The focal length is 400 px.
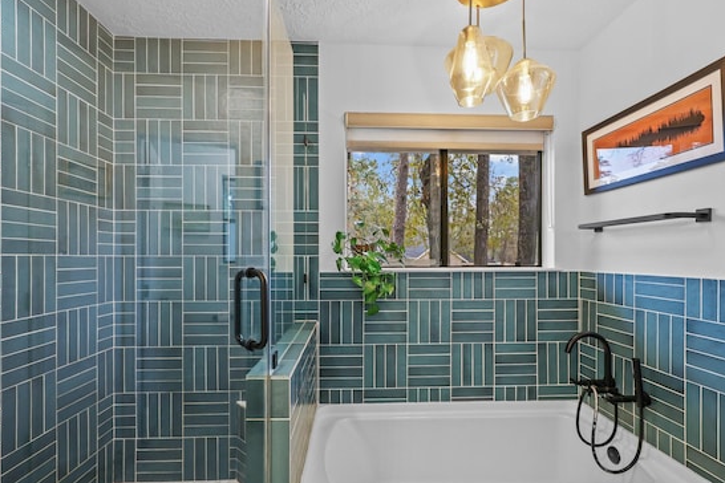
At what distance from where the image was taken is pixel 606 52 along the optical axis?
80.1 inches

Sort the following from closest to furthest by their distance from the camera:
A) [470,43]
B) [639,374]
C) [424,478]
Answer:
[470,43], [639,374], [424,478]

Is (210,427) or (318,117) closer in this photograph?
(210,427)

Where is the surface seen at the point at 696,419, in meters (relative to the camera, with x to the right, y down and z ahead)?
(1.23, 0.66, 1.46)

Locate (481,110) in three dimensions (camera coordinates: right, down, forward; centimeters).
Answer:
(67, -73, 226)

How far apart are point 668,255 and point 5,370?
2.16 meters

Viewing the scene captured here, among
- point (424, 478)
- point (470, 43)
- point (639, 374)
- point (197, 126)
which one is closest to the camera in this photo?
point (197, 126)

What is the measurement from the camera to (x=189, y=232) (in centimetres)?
116

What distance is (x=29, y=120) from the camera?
0.94m

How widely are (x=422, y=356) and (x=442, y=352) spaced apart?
0.37ft

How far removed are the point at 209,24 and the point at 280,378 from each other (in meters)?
1.06

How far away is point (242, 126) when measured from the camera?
1222 mm

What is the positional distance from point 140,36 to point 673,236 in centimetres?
198

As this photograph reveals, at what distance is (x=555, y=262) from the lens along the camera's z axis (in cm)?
226

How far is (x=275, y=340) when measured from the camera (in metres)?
1.45

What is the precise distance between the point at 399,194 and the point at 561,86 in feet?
3.59

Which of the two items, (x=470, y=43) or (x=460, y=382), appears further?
(x=460, y=382)

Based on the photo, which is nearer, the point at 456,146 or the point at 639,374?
the point at 639,374

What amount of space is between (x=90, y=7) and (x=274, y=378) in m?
1.15

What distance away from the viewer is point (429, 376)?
2196 mm

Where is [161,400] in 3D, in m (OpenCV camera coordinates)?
(-0.58, 0.45, 1.16)

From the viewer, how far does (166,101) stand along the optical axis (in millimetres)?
1145

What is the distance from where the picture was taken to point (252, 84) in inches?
49.4
